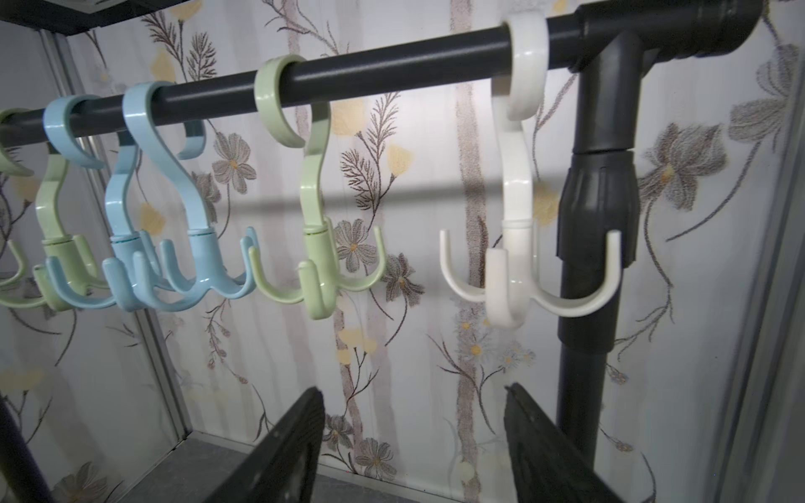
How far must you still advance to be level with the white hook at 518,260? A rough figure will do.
The white hook at 518,260: 2 in.
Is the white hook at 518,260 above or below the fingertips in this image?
In the image, the white hook at 518,260 is above the fingertips.
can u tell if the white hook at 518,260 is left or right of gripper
Right.
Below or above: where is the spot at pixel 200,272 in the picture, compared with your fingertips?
In the picture, the spot at pixel 200,272 is above the fingertips.
